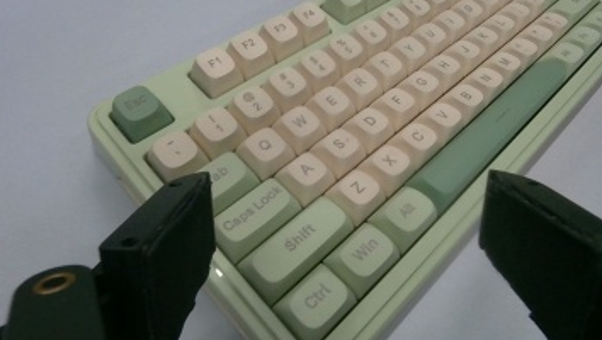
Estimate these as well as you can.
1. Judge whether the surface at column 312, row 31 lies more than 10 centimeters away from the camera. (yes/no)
yes
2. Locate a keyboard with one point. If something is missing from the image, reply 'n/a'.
column 391, row 128
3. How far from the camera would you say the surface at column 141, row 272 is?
6.4 centimeters
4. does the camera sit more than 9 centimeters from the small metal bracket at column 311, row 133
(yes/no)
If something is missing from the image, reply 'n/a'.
n/a
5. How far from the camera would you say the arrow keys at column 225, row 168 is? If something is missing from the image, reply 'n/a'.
n/a
